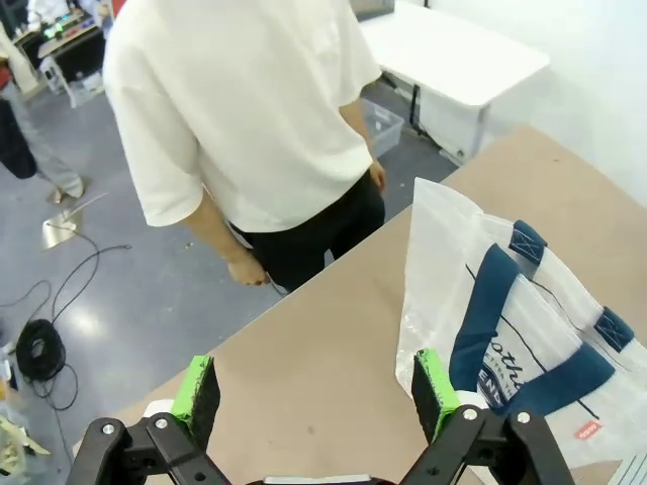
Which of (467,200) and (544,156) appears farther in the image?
(544,156)

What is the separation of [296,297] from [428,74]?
2.490 ft

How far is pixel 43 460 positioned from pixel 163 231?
1385 mm

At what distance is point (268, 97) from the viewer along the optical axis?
492 millimetres

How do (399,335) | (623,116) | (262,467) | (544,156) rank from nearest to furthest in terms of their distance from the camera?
(262,467), (399,335), (544,156), (623,116)

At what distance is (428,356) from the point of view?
0.410ft

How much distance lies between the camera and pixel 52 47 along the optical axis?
266.7 centimetres

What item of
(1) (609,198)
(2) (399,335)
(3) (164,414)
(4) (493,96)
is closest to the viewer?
(3) (164,414)

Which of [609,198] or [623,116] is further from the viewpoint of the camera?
[623,116]

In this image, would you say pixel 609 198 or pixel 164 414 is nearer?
pixel 164 414

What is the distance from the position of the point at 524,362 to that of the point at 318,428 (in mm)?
288

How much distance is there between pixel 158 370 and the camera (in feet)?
4.63

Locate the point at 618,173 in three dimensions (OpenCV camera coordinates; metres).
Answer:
(1.201, -0.299, 1.122)

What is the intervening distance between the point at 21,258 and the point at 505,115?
2997mm

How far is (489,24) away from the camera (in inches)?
50.39

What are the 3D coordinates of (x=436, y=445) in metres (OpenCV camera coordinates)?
(0.029, 0.050, 0.081)

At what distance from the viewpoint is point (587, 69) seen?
1018 mm

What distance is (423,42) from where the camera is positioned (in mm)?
1067

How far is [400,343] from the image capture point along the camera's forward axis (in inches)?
19.95

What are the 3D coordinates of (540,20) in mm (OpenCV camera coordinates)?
(865, -896, 1071)

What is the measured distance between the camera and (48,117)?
3002 millimetres

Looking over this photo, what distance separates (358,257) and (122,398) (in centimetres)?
136.1

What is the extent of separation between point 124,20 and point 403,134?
1915 mm
